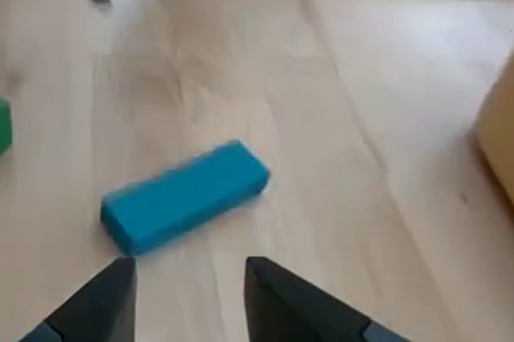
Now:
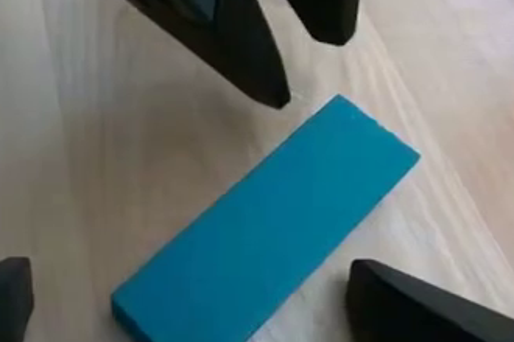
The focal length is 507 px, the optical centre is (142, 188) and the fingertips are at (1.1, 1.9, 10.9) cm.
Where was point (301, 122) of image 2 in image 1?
[214, 147]
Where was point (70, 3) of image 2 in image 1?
[106, 77]
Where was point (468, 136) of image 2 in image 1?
[309, 184]
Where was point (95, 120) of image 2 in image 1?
[110, 130]
